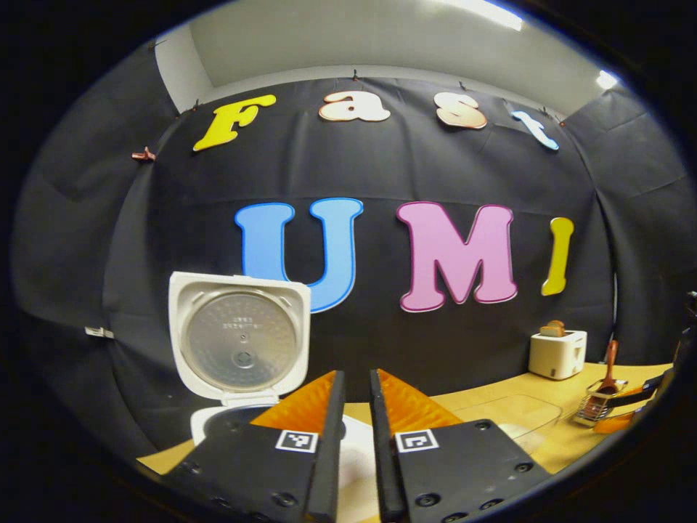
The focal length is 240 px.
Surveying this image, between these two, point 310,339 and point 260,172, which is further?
point 260,172

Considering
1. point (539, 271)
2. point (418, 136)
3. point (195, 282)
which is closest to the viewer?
point (195, 282)

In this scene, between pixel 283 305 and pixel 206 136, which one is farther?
pixel 206 136

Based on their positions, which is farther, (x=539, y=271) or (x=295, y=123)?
(x=295, y=123)

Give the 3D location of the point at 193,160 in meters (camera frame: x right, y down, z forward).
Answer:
(-0.580, -0.430, 0.649)

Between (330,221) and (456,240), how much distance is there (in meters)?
0.323

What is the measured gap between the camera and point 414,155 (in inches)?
23.79

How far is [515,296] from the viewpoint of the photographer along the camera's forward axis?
537 millimetres

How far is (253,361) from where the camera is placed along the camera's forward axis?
1.165 feet

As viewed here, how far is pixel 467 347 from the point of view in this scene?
53.5cm

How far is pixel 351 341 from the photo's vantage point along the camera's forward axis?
0.542 metres

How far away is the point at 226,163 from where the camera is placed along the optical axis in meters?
0.639

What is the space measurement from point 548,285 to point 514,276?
0.166 m

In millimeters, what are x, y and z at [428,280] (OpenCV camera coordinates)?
(196, 53, 545)

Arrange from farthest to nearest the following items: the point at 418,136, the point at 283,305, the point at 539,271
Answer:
the point at 418,136
the point at 539,271
the point at 283,305

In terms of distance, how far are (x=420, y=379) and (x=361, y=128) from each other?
2.886 feet

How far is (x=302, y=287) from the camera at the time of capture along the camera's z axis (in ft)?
1.371

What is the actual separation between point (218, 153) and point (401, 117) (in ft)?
2.151

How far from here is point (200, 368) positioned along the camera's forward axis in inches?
11.36

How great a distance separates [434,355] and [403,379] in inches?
4.40

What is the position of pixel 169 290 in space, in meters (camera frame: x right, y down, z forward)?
(-0.270, 0.046, 0.272)

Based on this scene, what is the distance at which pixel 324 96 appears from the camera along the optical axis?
0.724 m

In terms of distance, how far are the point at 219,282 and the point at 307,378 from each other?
389 mm
